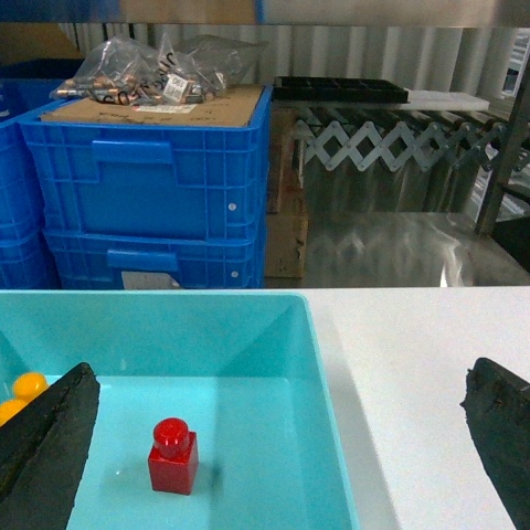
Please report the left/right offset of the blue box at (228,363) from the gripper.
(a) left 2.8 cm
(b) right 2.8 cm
a
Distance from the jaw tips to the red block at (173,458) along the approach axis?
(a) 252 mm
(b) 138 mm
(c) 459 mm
b
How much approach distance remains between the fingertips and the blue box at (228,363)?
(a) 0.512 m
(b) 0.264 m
b
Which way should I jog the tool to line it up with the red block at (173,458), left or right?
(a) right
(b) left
b
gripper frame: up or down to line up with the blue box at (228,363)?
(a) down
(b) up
a
